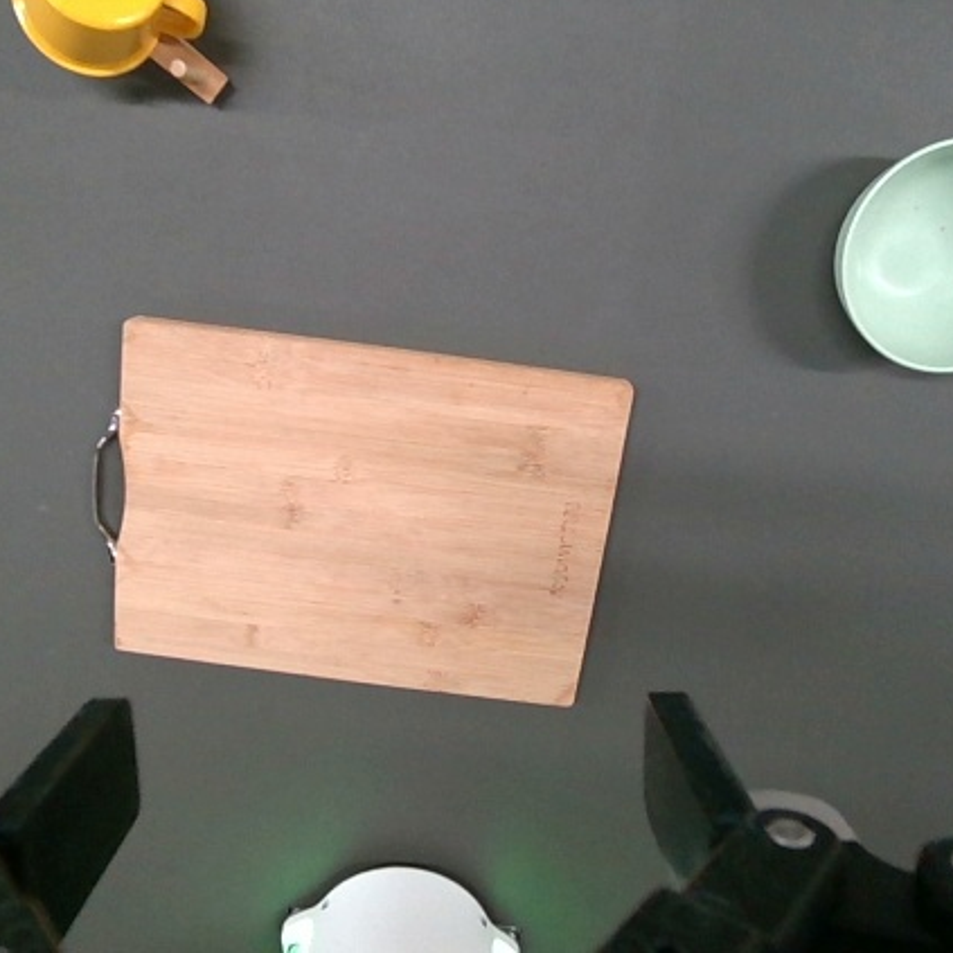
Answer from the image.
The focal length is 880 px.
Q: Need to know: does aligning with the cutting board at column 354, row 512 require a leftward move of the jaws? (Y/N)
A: Y
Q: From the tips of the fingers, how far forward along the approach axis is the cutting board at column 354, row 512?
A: The cutting board at column 354, row 512: 0.421 m.
